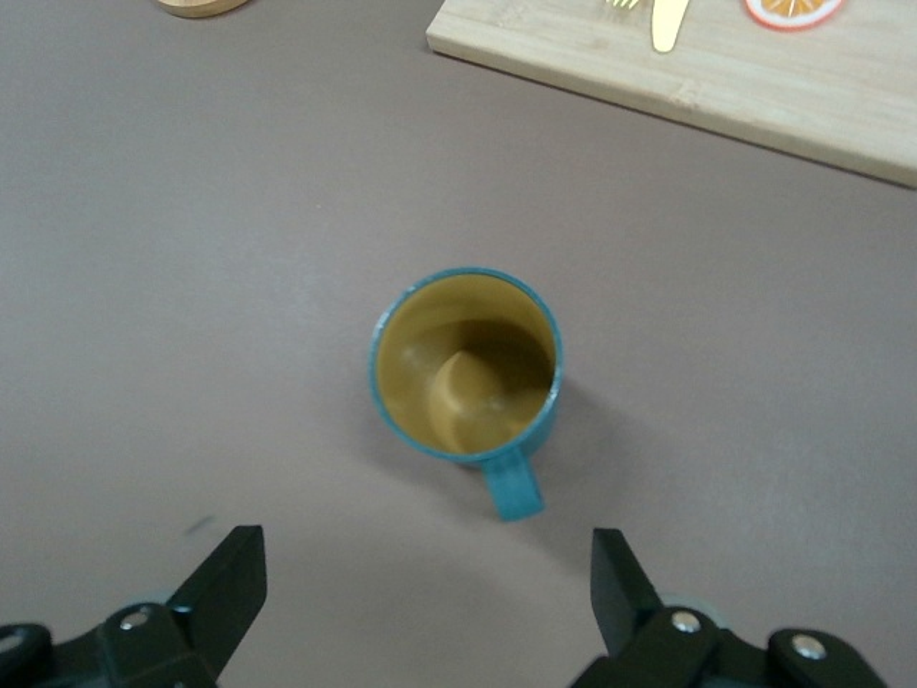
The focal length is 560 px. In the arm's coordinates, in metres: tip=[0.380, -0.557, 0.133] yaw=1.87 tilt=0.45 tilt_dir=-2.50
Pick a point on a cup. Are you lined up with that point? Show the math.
Cup: pixel (466, 351)
Spot straight below the gripper: (489, 550)
Gap right in the image ~ -0.009 m
Gap up in the image ~ 0.111 m
Image right, in the arm's axes = (cos(yaw), sin(yaw)) = (cos(1.87), sin(1.87)) = (-0.295, 0.956)
Image up, in the arm's axes = (-sin(yaw), cos(yaw)) = (-0.956, -0.295)
Move = gap right * image right + gap up * image up = -0.009 * (-0.295, 0.956) + 0.111 * (-0.956, -0.295) = (-0.103, -0.041) m
Target = tip + move = (0.380, -0.557) + (-0.103, -0.041) = (0.277, -0.598) m
Length of the move = sqrt((-0.103)**2 + (-0.041)**2) = 0.111 m
Lined up (within 0.02 m)? 0.111 >= 0.02, so no
